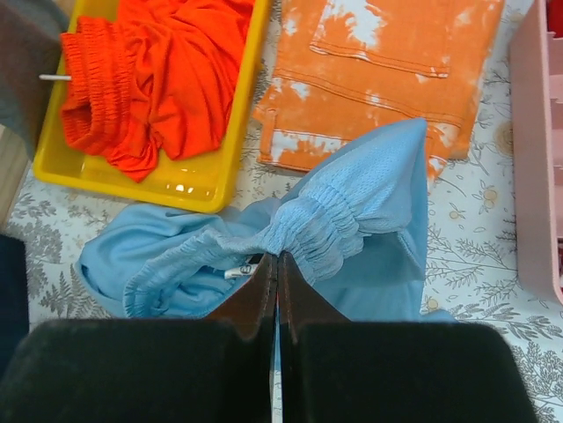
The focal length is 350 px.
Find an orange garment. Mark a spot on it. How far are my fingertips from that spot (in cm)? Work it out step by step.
Where the fingertips would meet: pixel (278, 260), depth ≈ 14.9 cm
Orange garment: pixel (380, 74), depth ≈ 36.6 cm
Ahead = object depth − fingertip depth = 36.6 − 14.9 = 21.7 cm
Right of the fingertips ≈ 10.7 cm
Down from the fingertips ≈ -16.9 cm
Straight-line distance = √(ahead² + right² + down²) = √(21.7² + 10.7² + (-16.9)²) = 29.5 cm
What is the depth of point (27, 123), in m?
0.381
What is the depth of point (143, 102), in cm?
38.7
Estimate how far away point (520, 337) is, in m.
0.343
